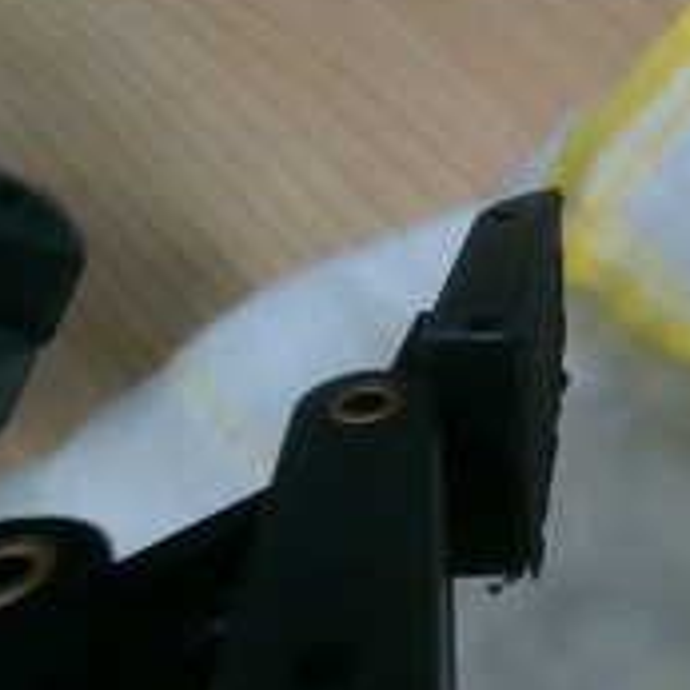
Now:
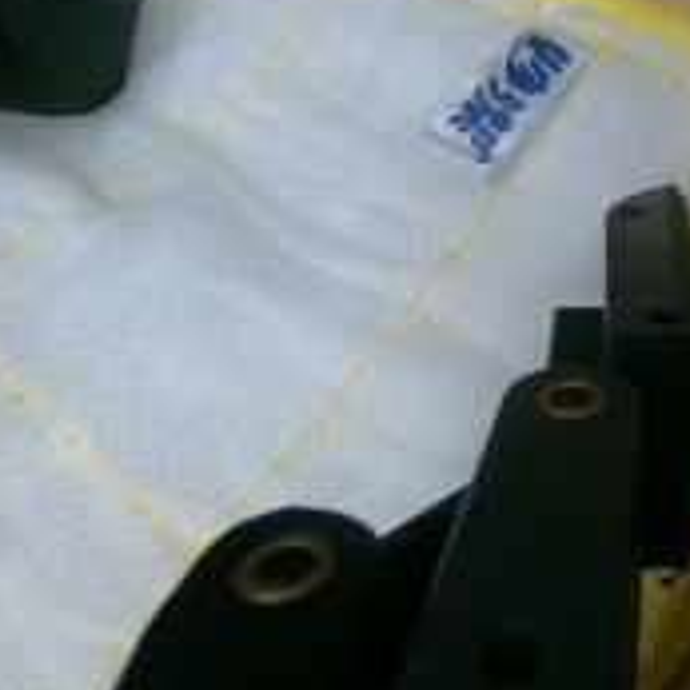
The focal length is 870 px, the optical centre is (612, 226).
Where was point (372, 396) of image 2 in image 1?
out of view
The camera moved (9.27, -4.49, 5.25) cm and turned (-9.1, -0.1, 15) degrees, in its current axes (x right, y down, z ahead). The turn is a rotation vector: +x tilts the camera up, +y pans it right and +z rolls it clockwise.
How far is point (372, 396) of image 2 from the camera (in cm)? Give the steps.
Match in image 1: out of view, so can't triangulate
Depth by eye ≈ 9.3 cm
